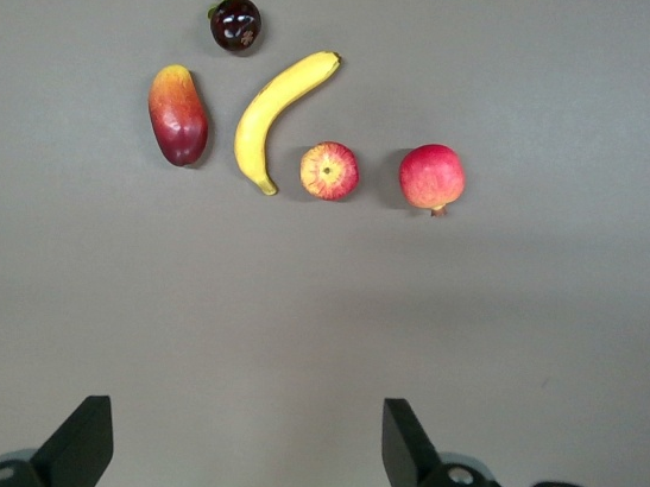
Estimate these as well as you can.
### What's the spacing between the jaw tips and the apple at [328, 163] (centimeters)?
About 42cm straight-line.

